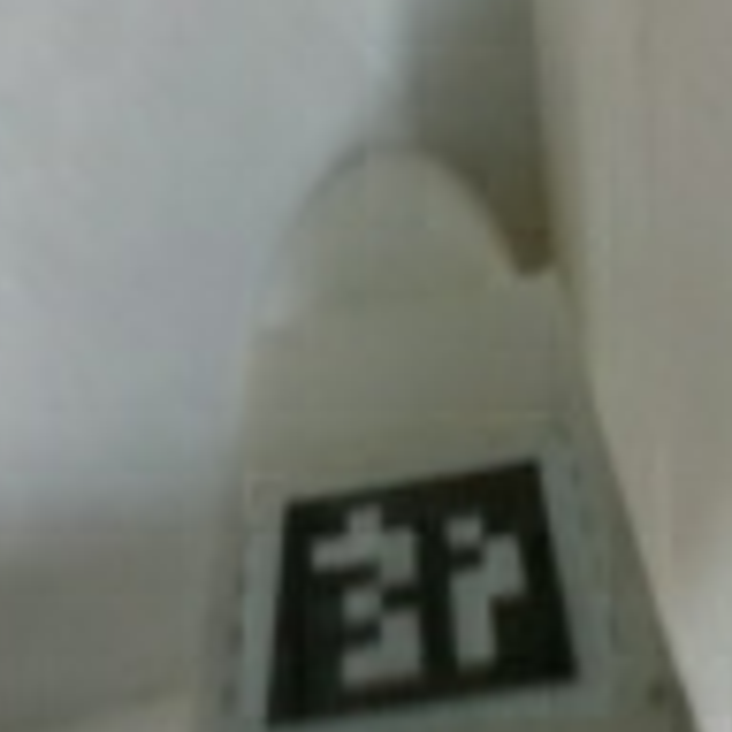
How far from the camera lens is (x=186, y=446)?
0.496 ft

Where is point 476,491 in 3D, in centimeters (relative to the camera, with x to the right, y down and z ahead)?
(0.9, 0.6, 9.6)

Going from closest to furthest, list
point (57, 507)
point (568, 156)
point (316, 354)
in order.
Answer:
point (316, 354), point (568, 156), point (57, 507)

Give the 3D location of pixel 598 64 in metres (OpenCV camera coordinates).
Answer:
(0.023, -0.016, 0.117)

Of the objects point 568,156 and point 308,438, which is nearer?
point 308,438

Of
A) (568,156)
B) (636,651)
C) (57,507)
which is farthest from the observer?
(57,507)

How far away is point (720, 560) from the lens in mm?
128

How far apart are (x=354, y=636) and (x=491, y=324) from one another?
0.084 feet

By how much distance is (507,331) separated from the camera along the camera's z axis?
0.345ft

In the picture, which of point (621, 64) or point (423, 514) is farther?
point (621, 64)

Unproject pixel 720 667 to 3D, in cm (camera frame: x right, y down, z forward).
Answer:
(3.8, 1.8, 13.0)

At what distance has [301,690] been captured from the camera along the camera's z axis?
0.083 meters

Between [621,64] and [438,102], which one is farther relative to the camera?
[438,102]

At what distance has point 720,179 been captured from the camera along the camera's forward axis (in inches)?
4.70

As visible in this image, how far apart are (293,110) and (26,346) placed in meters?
0.037

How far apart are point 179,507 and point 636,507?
5.9cm

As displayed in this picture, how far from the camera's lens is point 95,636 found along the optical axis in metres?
0.156

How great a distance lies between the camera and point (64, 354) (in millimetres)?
148

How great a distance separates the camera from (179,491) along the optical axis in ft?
0.500

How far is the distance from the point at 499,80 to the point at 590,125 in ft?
0.090

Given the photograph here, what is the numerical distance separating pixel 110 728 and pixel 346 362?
0.070 metres

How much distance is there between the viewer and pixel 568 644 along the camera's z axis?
82 mm
